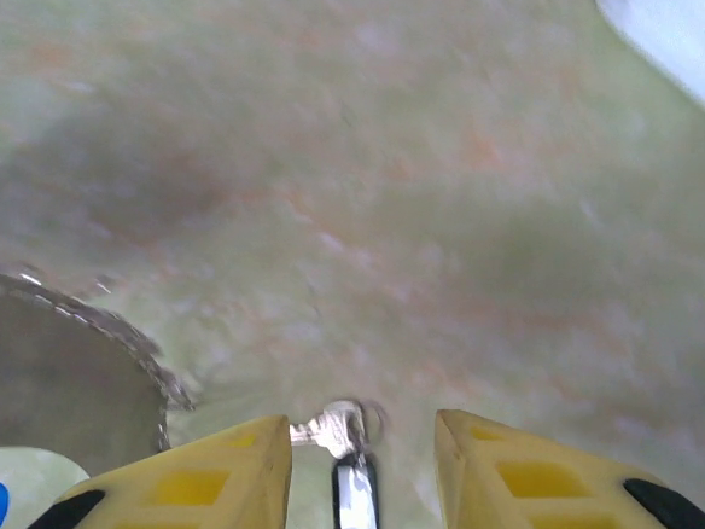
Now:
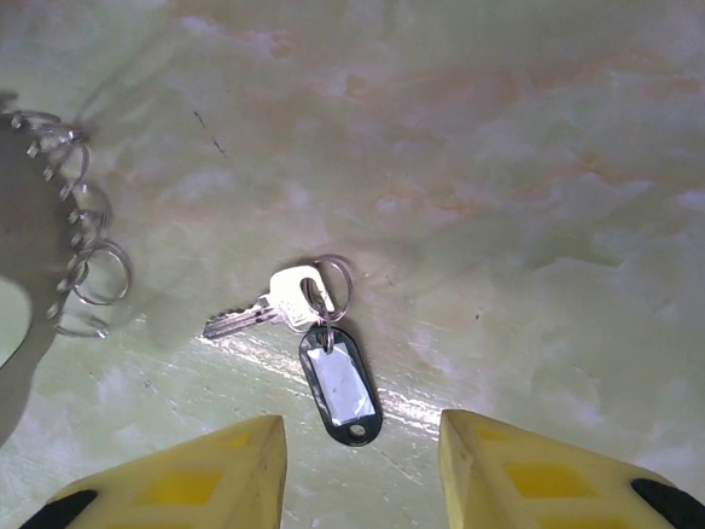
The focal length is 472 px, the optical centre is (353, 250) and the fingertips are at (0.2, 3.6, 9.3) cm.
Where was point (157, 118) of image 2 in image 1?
[285, 283]
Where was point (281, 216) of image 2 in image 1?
[345, 368]
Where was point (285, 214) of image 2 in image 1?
[348, 367]
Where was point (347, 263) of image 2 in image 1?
[382, 412]
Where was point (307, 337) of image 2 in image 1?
[340, 461]
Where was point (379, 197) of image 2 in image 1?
[415, 371]
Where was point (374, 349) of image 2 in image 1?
[387, 486]
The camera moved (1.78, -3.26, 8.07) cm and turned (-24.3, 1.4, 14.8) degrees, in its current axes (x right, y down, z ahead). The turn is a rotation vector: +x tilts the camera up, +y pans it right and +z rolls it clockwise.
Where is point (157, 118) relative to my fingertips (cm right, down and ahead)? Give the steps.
In image 1: (285, 283)
Lens distortion: small
With the camera's turn undone = (285, 283) rotated by (24.3, -1.4, -14.8) degrees = (253, 97)
Disparity in x = 253 - 157 = 96 px
Pixels from centre = 253 - 353 = -100 px
Depth = (focal length · move right - pixels from centre · move ahead) / disparity = (472 · 1.78 - (-100) · 8.07) / 96 = (840.16 - (-807)) / 96 = 1647.16 / 96 = 17.2 cm
Right of the camera = (x - centre x) · depth / focal length = (157 - 353) · 17.2 / 472 = -7.1 cm
Down from the camera = (y - centre y) · depth / focal length = (118 - 250) · 17.2 / 472 = -4.8 cm
Offset = (right, down, depth) - fingertips = (-7.1, -4.8, 17.2) - (0.2, 3.6, 9.3) = (-7.3, -8.4, 7.9) cm
Between the fingers? no
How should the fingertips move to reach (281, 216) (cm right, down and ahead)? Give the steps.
In image 1: (345, 368)
Lens distortion: small
With the camera's turn undone = (345, 368) rotated by (24.3, -1.4, -14.8) degrees = (338, 166)
Disparity in x = 338 - 281 = 57 px
Pixels from centre = 338 - 353 = -15 px
Depth = (focal length · move right - pixels from centre · move ahead) / disparity = (472 · 1.78 - (-15) · 8.07) / 57 = (840.16 - (-121.05)) / 57 = 961.21 / 57 = 16.9 cm
Right of the camera = (x - centre x) · depth / focal length = (281 - 353) · 16.9 / 472 = -2.6 cm
Down from the camera = (y - centre y) · depth / focal length = (216 - 250) · 16.9 / 472 = -1.2 cm
Offset = (right, down, depth) - fingertips = (-2.6, -1.2, 16.9) - (0.2, 3.6, 9.3) = (-2.8, -4.8, 7.6) cm
Between the fingers? no
